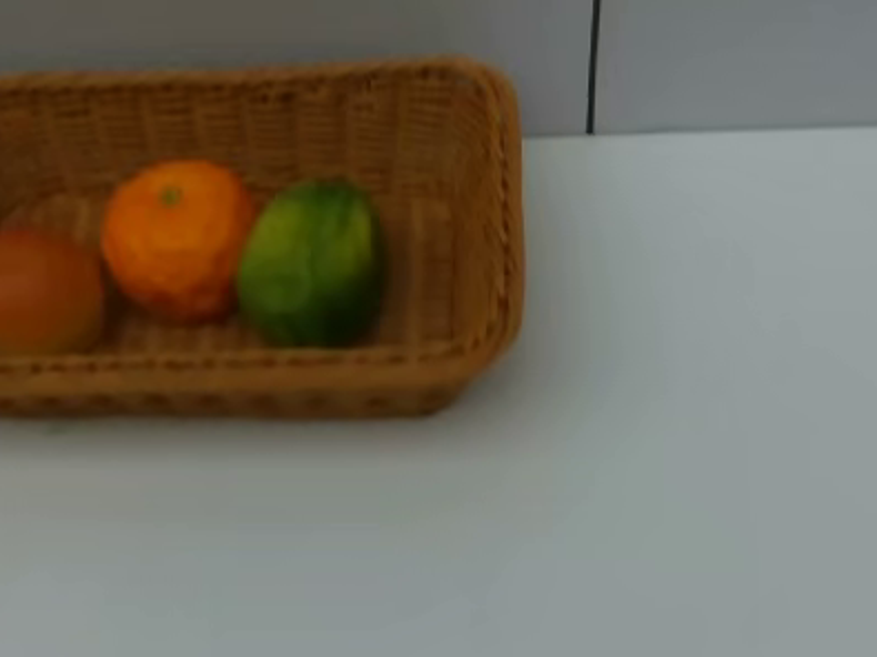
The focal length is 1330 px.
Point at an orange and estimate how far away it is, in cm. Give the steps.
Position in the image: (180, 216)
Edge pixels: (157, 315), (192, 159)
Size in the image = sqrt((192 - 157)^2 + (315 - 159)^2) = 160 px
Actual size: about 7.3 cm
Depth = focal length * actual size / size in the image = 1330 * 7.3 / 160 = 60.7 cm
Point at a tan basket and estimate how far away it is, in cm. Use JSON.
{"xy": [27, 149], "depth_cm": 67.6}
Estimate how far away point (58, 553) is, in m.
0.569
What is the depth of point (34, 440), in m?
0.609
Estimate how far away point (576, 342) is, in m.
0.614
